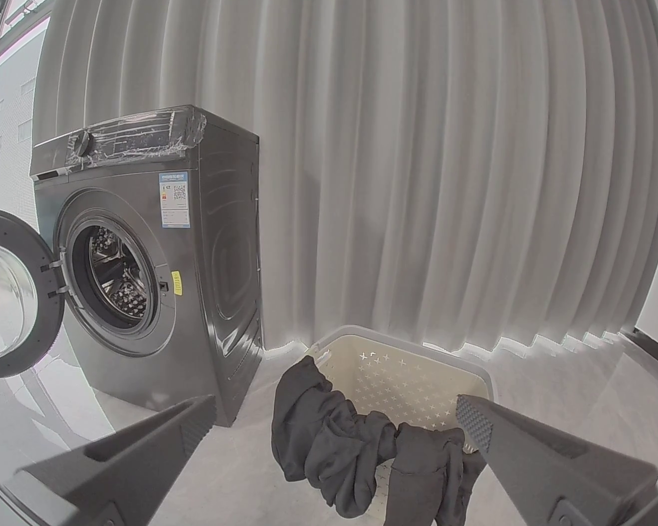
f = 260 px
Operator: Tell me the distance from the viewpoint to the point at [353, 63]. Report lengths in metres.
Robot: 0.744 meters
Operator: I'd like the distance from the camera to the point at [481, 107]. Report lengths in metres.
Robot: 0.753 meters
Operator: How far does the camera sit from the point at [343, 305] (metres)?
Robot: 1.047 meters
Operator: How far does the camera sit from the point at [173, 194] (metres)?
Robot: 0.452 meters
